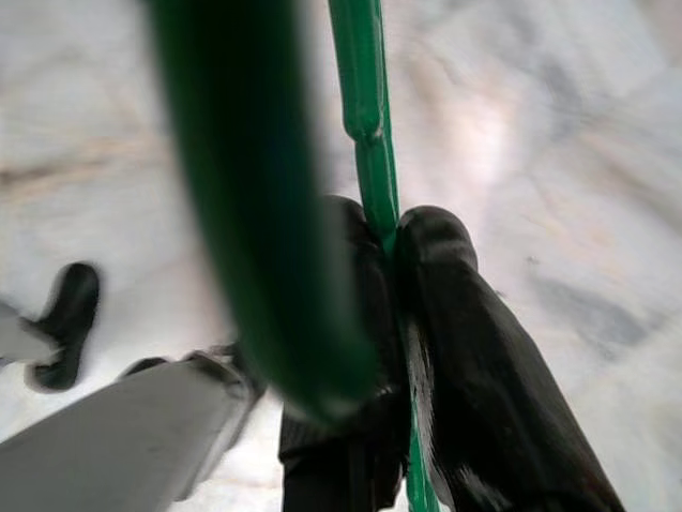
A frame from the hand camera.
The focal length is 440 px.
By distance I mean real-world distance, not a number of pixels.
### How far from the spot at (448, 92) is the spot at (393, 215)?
Around 67.6 cm, point to point.

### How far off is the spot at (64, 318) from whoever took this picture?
Its depth is about 62.4 cm.

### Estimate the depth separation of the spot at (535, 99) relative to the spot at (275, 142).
It's 60.9 cm farther away.

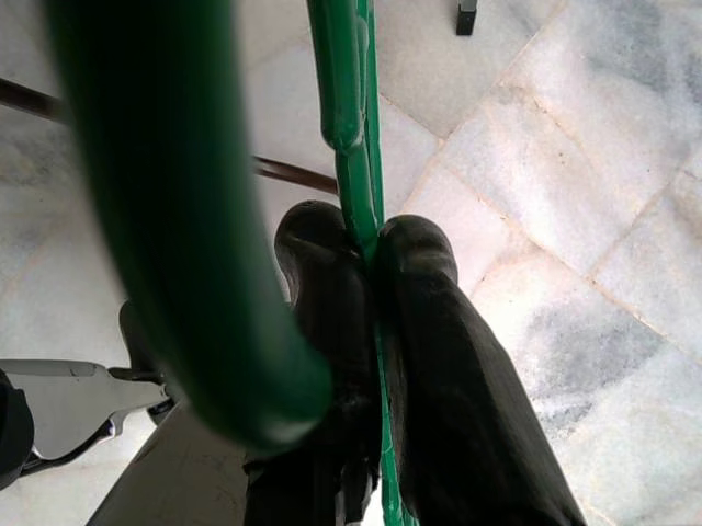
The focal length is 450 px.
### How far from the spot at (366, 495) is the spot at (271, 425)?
Around 2.1 cm, point to point.

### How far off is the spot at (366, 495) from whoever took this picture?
Its depth is about 7.1 cm.

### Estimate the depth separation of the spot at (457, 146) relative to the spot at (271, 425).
It's 56.1 cm farther away.

